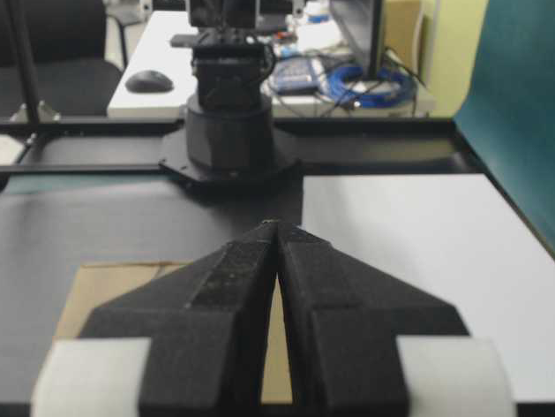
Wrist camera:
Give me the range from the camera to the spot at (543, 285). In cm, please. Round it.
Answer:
Roughly 59 centimetres.
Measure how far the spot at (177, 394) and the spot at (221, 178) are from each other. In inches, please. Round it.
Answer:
Close to 28 inches.
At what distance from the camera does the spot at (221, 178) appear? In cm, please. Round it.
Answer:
Looks like 78 centimetres.
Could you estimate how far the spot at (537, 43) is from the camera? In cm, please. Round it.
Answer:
Maybe 72 centimetres.
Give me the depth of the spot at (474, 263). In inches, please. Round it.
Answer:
I'd estimate 25 inches.
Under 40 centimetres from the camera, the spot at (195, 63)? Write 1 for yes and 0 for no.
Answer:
0
